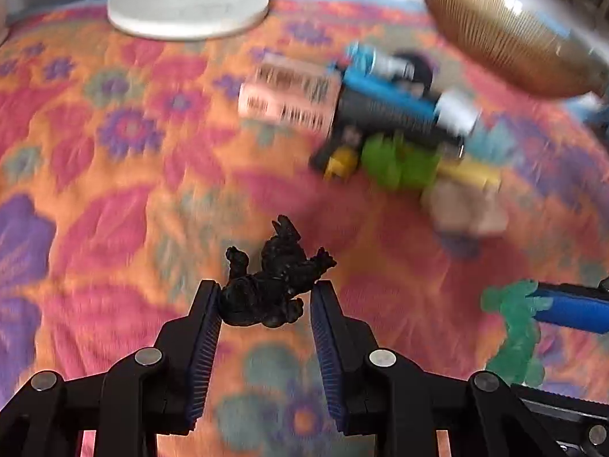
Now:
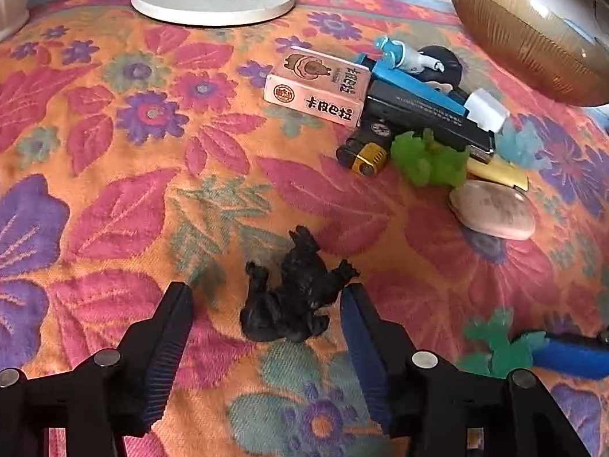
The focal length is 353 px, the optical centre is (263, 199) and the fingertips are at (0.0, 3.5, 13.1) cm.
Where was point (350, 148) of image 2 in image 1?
[322, 155]
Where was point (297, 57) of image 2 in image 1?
[270, 67]
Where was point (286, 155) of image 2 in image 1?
[261, 164]
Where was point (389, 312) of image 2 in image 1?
[359, 311]
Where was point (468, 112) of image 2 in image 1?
[439, 114]
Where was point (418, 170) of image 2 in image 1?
[389, 174]
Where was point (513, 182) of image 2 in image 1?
[485, 180]
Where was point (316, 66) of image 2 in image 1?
[288, 75]
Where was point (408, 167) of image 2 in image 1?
[379, 171]
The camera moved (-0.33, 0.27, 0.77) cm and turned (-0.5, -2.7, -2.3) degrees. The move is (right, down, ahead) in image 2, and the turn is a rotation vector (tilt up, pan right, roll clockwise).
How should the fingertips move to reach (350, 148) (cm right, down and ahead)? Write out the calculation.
Same point in image 1: (322, 155)
Lens distortion: small
With the camera's turn undone = (322, 155) rotated by (0.5, 2.7, 2.3) degrees = (341, 154)
Disparity in x = 341 − 350 = -9 px, too small to triangulate
Depth by eye ≈ 16.9 cm
Right of the camera = (x − centre x) × depth ÷ focal length = (350 − 263) × 16.9 ÷ 353 = 4.2 cm
Down from the camera = (y − centre y) × depth ÷ focal length = (148 − 199) × 16.9 ÷ 353 = -2.4 cm
From the fingertips = (right, down, depth) − fingertips = (4.2, -2.4, 16.9) − (0.0, 3.5, 13.1) = (4.2, -5.9, 3.8) cm
Would the fingertips close on that exact spot? no
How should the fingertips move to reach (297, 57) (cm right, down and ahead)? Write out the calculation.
Same point in image 1: (270, 67)
Lens distortion: small
With the camera's turn undone = (270, 67) rotated by (0.5, 2.7, 2.3) degrees = (292, 64)
Disparity in y = 64 − 57 = 7 px, too small to triangulate
Depth by eye ≈ 19.7 cm
Right of the camera ≈ 2.1 cm
Down from the camera ≈ -8.5 cm
From the fingertips = (right, down, depth) − fingertips = (2.1, -8.5, 19.7) − (0.0, 3.5, 13.1) = (2.1, -12.0, 6.6) cm
Would the fingertips close on that exact spot? no
